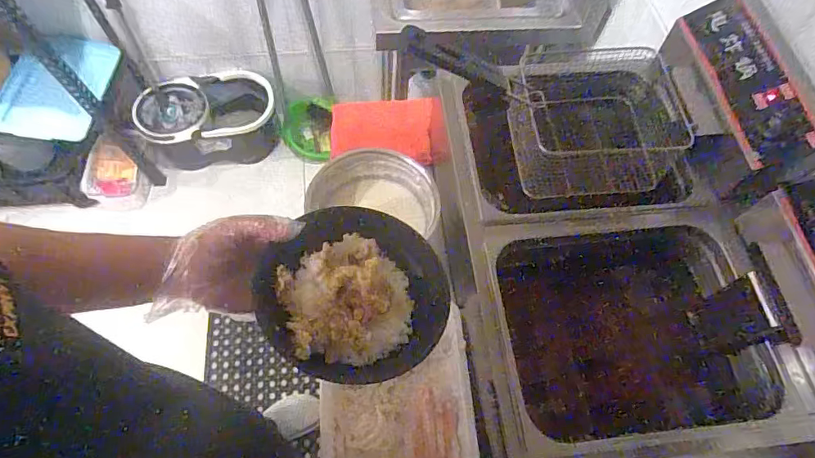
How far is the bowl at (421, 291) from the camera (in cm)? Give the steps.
Edges: (253, 294), (450, 294)
Physical size ≈ 20.0 cm
Size in pixels = 450 - 253 = 197 px
Focal length ≈ 480 px
Distance = focal length * physical size / size in pixels = 480 * 20.0 / 197 = 48.7 cm
